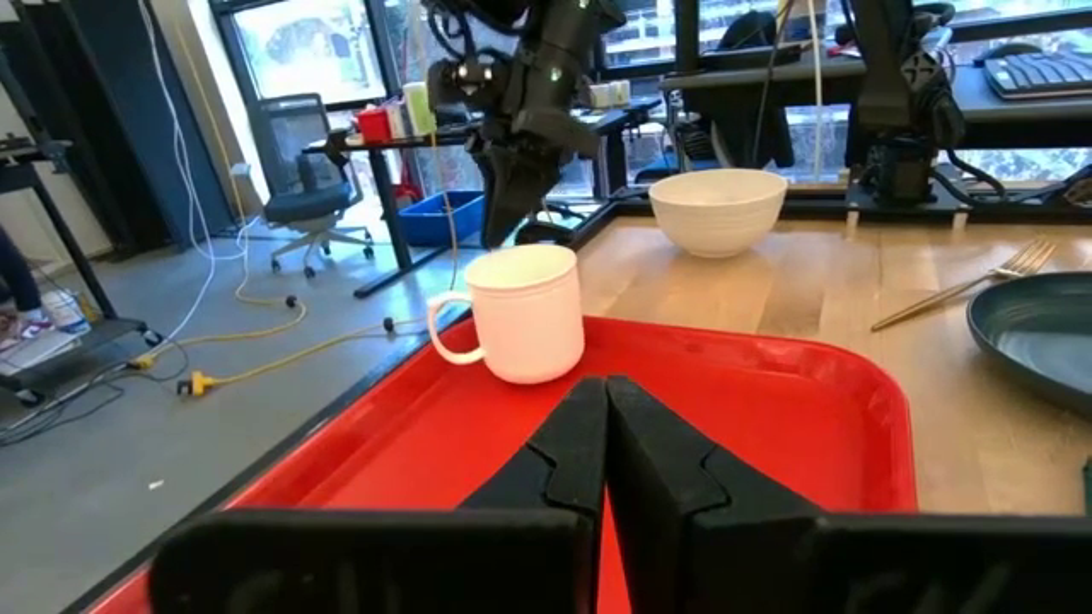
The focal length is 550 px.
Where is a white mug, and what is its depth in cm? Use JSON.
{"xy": [521, 278], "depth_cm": 41.3}
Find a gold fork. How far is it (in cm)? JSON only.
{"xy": [1026, 256], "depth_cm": 53.3}
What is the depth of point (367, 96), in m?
4.17
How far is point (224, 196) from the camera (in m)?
4.43
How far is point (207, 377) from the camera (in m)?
2.40
